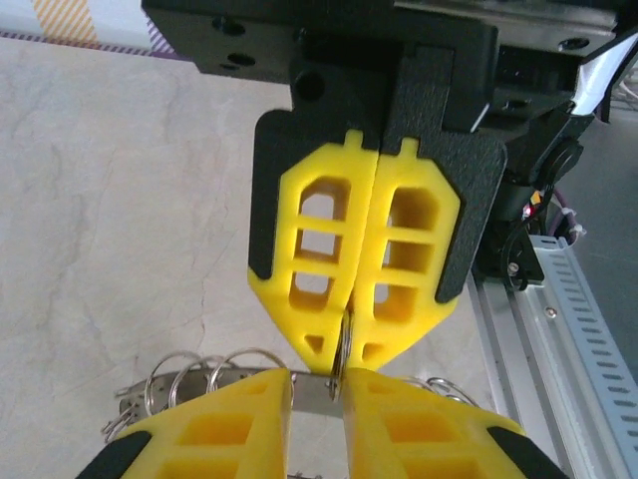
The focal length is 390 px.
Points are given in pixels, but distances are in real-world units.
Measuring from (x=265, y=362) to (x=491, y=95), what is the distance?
0.888ft

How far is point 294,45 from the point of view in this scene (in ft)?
0.265

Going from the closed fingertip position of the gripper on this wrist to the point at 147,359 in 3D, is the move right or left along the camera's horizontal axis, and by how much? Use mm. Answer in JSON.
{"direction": "left", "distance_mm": 128}

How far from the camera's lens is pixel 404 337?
0.098 metres

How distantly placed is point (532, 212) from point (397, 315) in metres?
0.427

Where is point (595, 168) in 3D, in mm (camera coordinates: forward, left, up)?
(526, -384, 99)

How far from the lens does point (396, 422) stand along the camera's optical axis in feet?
0.233

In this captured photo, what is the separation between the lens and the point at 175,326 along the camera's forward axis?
319 millimetres

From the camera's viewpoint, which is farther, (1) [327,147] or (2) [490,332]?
(2) [490,332]

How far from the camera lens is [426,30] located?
0.240 feet

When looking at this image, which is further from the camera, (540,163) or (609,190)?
(609,190)

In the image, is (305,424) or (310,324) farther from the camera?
(305,424)

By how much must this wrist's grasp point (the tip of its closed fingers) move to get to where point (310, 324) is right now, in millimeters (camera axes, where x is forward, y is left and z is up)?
(3, 1, 15)

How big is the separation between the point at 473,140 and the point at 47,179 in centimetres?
46.1

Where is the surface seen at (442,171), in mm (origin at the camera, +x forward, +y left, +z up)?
(82, -27, 15)

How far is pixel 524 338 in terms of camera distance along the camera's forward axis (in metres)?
0.346

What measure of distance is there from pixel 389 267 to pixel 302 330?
26 mm

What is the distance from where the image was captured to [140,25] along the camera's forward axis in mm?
622

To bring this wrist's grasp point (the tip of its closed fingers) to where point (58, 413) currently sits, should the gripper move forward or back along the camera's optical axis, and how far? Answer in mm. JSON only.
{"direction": "forward", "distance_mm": 174}

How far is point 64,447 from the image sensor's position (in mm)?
255

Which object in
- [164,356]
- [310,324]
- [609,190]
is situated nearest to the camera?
[310,324]

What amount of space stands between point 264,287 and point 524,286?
356 millimetres

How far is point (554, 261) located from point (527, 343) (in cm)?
11.5

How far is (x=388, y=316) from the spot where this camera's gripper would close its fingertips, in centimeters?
2.5

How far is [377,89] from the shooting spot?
0.079 meters

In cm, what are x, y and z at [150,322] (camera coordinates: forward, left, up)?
(31.8, 13.3, -6.7)

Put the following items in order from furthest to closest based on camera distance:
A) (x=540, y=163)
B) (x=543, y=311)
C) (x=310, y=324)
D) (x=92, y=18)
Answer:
(x=92, y=18), (x=543, y=311), (x=540, y=163), (x=310, y=324)
